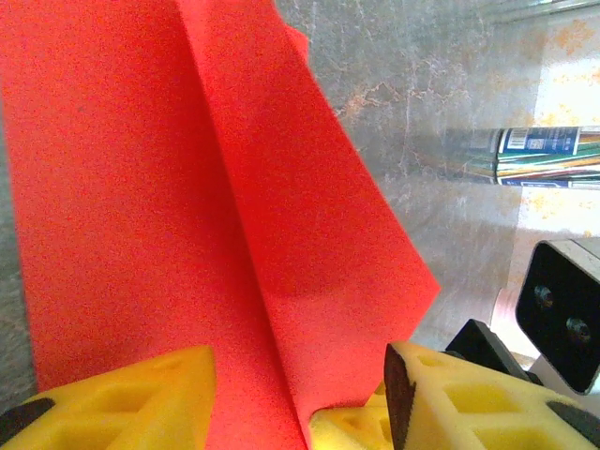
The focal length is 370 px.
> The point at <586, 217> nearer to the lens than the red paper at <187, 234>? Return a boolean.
False
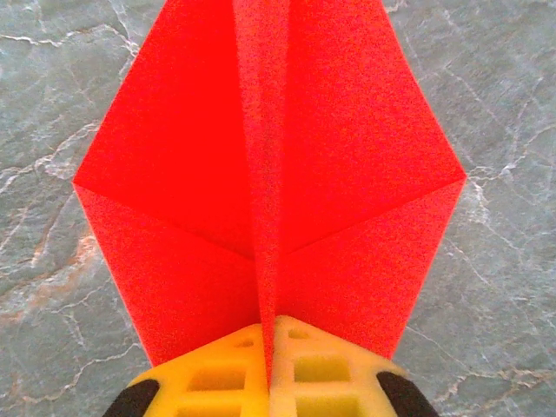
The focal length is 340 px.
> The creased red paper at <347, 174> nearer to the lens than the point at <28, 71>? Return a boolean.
True
